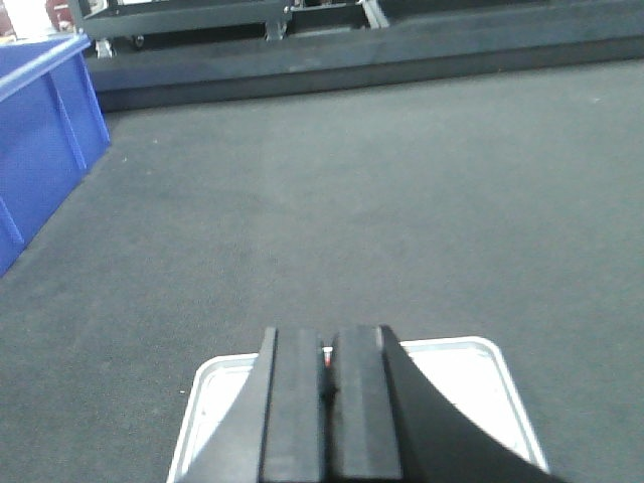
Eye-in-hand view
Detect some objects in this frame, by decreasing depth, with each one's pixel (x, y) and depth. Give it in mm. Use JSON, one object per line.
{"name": "blue plastic bin", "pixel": [53, 130], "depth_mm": 648}
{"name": "white tray", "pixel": [471, 372], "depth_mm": 370}

